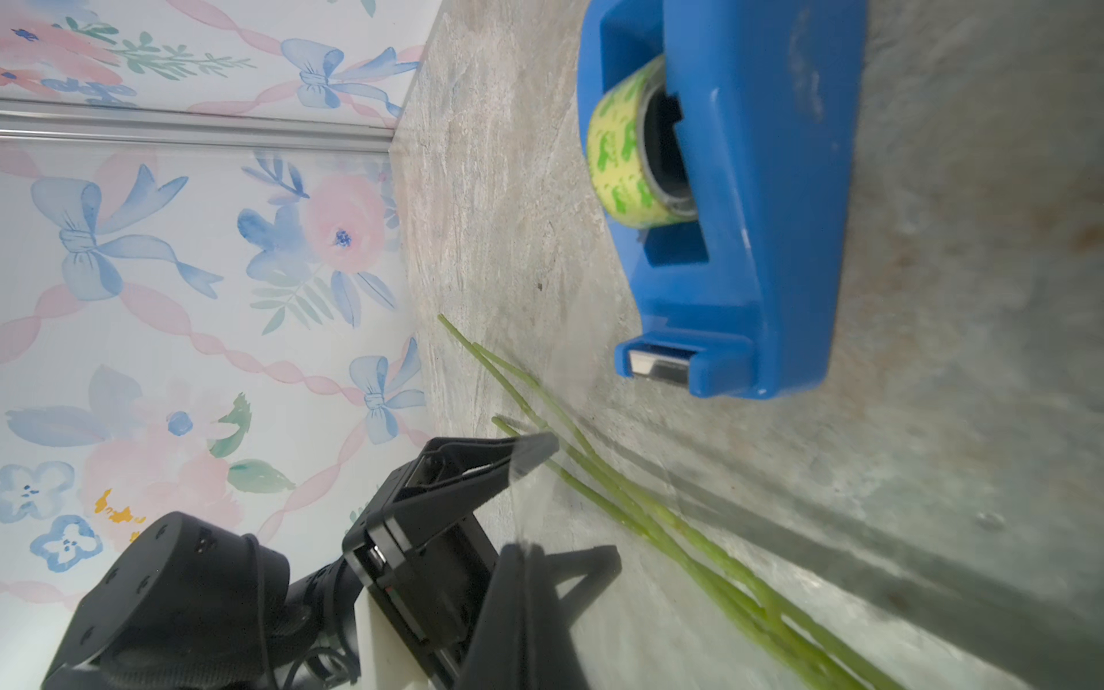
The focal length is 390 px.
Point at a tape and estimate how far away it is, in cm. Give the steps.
Position in the image: (634, 159)
Edge pixels: (587, 152), (674, 138)
Span in the image = sqrt((674 - 587)^2 + (152 - 138)^2) = 88 px
Real span ≈ 2.2 cm
Depth = focal length * real span / span in the image = 390 * 2.2 / 88 = 9.8 cm
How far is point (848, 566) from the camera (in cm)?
11.9
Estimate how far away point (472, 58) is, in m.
0.290
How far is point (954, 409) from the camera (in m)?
0.093
